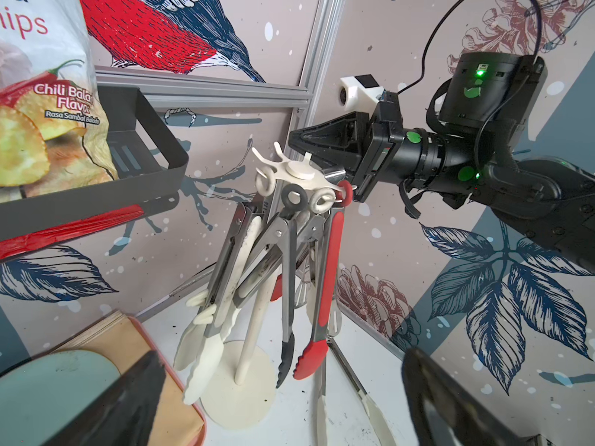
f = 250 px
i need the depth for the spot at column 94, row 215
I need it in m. 0.199 metres
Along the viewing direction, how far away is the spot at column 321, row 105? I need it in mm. 596 millimetres
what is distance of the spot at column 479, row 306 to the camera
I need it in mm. 548 millimetres
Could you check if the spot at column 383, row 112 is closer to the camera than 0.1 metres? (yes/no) No
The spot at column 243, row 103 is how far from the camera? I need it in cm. 41.7 centimetres
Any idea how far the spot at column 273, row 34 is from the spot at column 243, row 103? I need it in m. 0.154 metres
